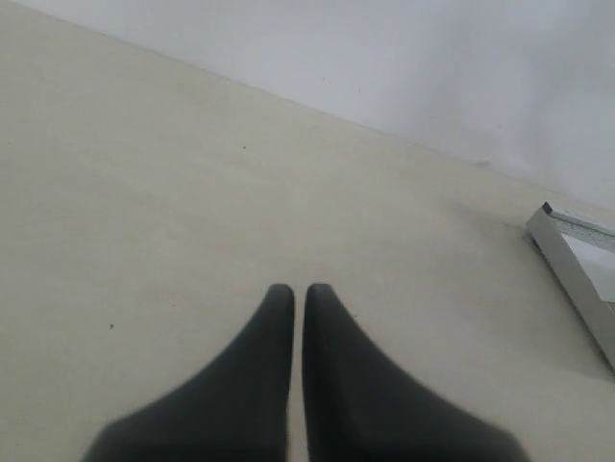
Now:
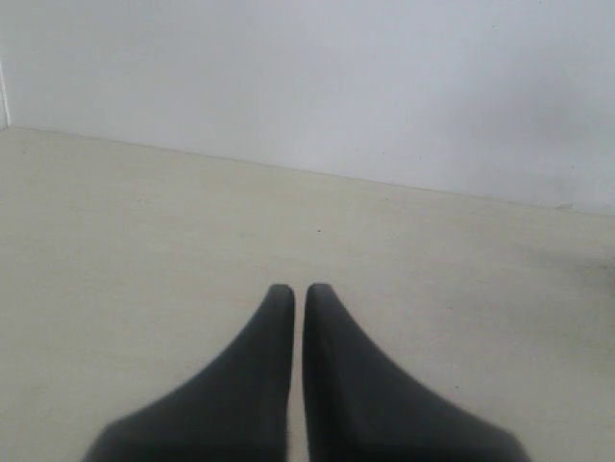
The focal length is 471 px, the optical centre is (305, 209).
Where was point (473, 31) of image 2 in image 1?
out of view
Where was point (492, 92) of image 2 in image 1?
[441, 36]
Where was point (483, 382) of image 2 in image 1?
[381, 315]
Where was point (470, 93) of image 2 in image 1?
[420, 32]
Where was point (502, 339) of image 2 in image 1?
[404, 278]
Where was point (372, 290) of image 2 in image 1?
[289, 215]
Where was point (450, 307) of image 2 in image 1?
[362, 242]
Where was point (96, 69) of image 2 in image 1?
out of view
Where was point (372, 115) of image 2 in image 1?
[318, 35]
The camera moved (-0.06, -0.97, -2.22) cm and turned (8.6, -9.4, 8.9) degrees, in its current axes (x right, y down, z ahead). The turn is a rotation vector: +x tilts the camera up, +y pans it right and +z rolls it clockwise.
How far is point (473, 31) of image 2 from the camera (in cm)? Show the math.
In image 1: out of view, so can't triangulate
Estimated depth ≈ 59.0 cm
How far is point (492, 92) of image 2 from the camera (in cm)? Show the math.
In image 1: (441, 36)
Lens distortion: small
Corrected for the turn = (441, 36) rotated by (-8.6, 9.4, -8.9) degrees = (497, 80)
Parallax in y = 80 - 92 = -12 px
Pixels from centre = 80 - 209 = -129 px
Depth = (focal length · move down - pixels from centre · move ahead) / parallax = (471 · (-0.97) - (-129) · (-2.22)) / (-12) = (-456.87 - 286.38) / (-12) = -743.25 / (-12) = 61.9 cm
